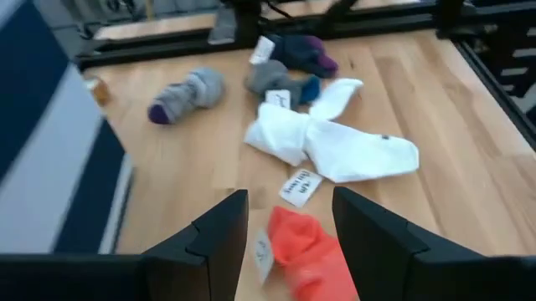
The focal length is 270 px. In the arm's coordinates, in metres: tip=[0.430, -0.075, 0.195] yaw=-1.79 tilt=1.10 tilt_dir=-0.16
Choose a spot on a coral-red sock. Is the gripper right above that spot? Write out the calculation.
Coral-red sock: at (308, 255)
Where the gripper would land: below the image
Gap right in the image ≈ 0.006 m
Gap up in the image ≈ 0.039 m
Image right, in the arm's axes = (cos(yaw), sin(yaw)) = (cos(-1.79), sin(-1.79)) = (-0.217, -0.976)
Image up, in the arm's axes = (-sin(yaw), cos(yaw)) = (0.976, -0.217)
Move = gap right × image right + gap up × image up = 0.006 × (-0.217, -0.976) + 0.039 × (0.976, -0.217) = (0.037, -0.014) m
Target = tip + move = (0.430, -0.075) + (0.037, -0.014) = (0.467, -0.089) m
Distance to move = √(0.037² + (-0.014)²) = 0.040 m
Lined up (within 0.02 m)? 0.040 ≥ 0.02, so no
